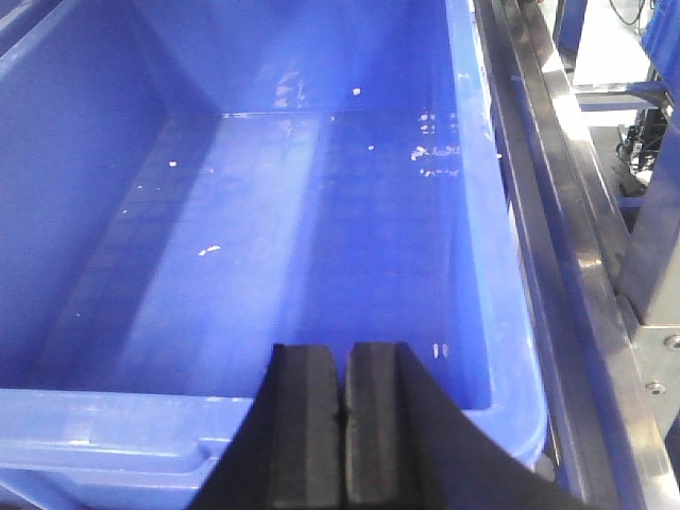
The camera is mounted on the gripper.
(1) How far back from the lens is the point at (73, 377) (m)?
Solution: I'd say 0.402 m.
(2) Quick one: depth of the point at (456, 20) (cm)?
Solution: I'd estimate 38.0 cm.
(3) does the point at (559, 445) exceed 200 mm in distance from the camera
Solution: yes
